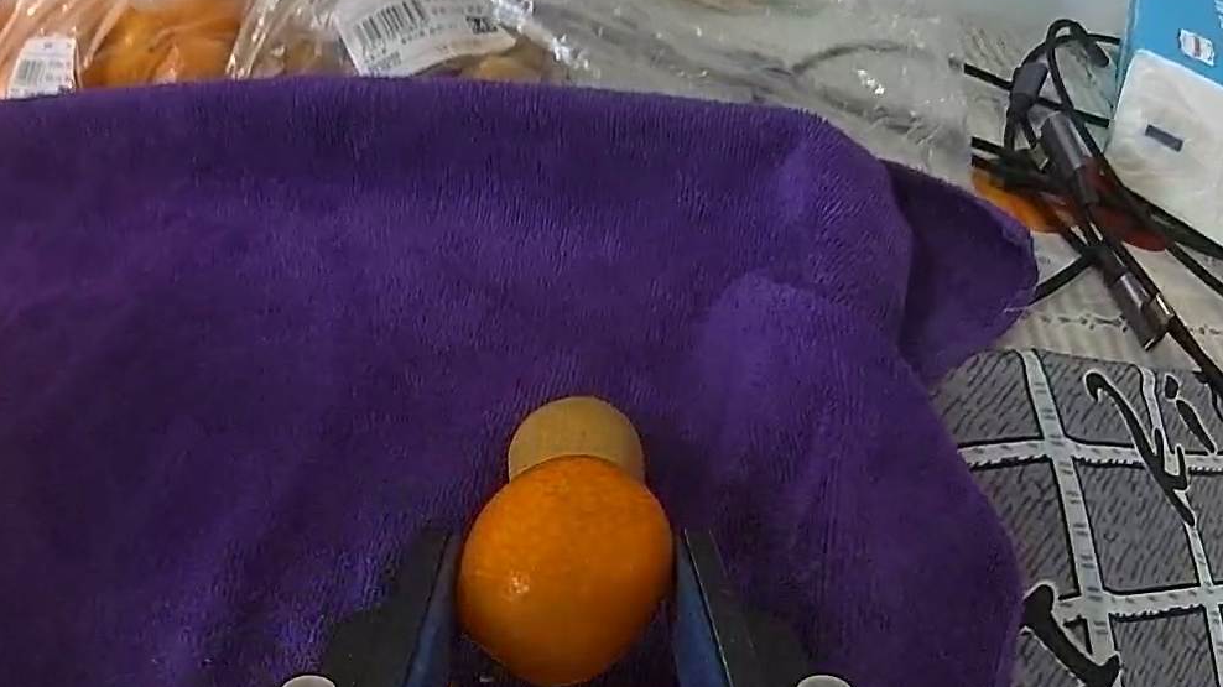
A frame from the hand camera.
In reality, the oval orange fruit at pixel column 567, row 561 is 2.9 cm wide.
Weighing the purple towel at pixel column 251, row 332 against the oval orange fruit at pixel column 567, row 561 for camera distance, the nearer is the oval orange fruit.
